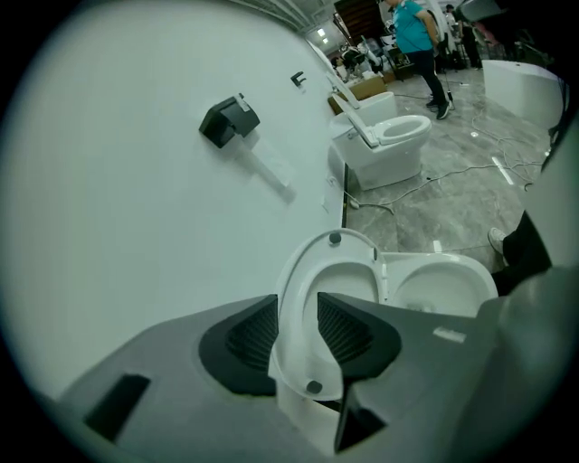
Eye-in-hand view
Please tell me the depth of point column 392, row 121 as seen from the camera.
75.6 centimeters
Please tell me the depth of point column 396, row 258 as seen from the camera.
41.1 centimeters
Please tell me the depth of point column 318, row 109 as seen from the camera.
112.0 centimeters
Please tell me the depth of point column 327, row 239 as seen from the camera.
26.1 centimeters
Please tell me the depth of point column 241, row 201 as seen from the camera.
44.5 centimeters
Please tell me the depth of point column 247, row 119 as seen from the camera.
36.8 centimeters
